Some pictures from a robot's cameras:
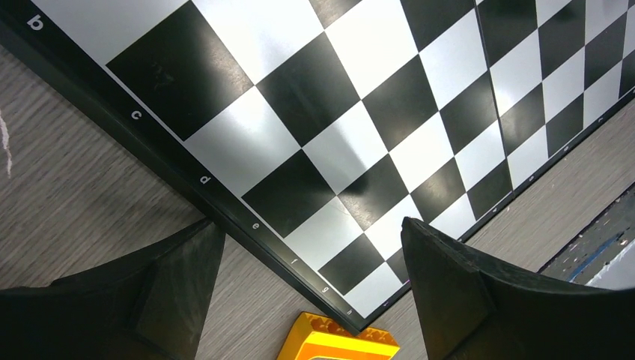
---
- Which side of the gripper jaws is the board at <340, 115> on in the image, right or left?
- Right
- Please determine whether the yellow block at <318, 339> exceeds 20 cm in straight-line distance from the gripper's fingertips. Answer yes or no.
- No
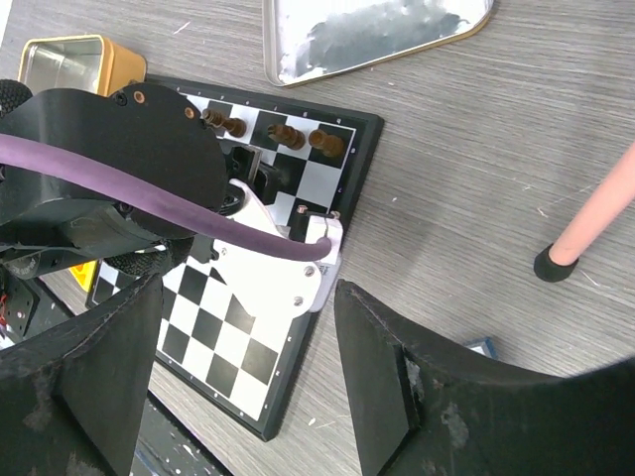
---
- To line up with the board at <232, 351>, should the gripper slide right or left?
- Left
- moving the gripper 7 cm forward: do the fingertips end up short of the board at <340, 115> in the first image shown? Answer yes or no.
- No
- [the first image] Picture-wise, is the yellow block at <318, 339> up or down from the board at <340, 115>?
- Down
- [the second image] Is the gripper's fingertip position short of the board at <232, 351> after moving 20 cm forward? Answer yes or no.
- No
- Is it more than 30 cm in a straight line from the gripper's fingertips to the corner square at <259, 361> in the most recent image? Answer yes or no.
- No
